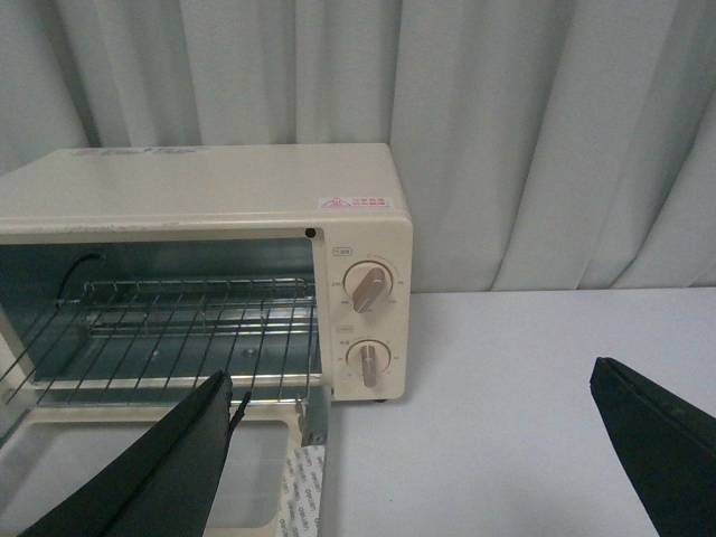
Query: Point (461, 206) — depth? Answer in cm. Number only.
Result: 51.4
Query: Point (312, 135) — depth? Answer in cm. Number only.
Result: 46.6
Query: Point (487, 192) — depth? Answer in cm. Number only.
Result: 50.5
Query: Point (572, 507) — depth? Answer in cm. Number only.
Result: 34.3
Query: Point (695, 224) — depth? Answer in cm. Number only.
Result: 51.9
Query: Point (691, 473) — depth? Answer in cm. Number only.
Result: 7.4
